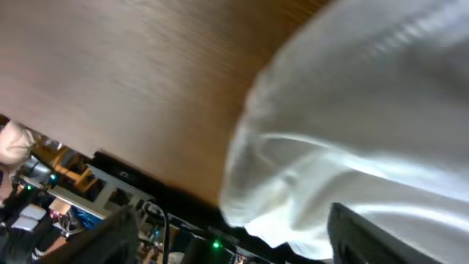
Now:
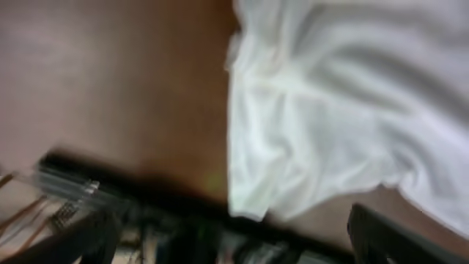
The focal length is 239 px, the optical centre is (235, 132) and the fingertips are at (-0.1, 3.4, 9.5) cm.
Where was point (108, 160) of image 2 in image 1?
[137, 167]
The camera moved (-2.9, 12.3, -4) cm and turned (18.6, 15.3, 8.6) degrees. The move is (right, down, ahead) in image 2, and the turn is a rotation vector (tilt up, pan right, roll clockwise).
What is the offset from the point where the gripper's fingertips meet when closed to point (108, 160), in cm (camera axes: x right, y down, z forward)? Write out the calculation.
Match in image 1: (137, 167)
Lens distortion: small
Corrected for the turn = (137, 167) rotated by (-18.6, -15.3, -8.6) degrees = (46, 295)
Parallax in y = 295 − 160 = 135 px
Pixels from centre = 295 − 132 = 163 px
Depth = (focal length × move down − pixels from centre × move ahead) / parallax = (239 × 12.3 − 163 × (-4)) / 135 = (2939.7 − (-652)) / 135 = 3591.7 / 135 = 26.6 cm
Right of the camera = (x − centre x) × depth / focal length = (108 − 235) × 26.6 / 239 = -14.1 cm
Down from the camera = (y − centre y) × depth / focal length = (160 − 132) × 26.6 / 239 = 3.1 cm
Offset = (right, down, depth) − fingertips = (-14.1, 3.1, 26.6) − (-0.1, 3.4, 9.5) = (-14.0, -0.3, 17.1) cm
Would the fingertips close on that exact spot? no
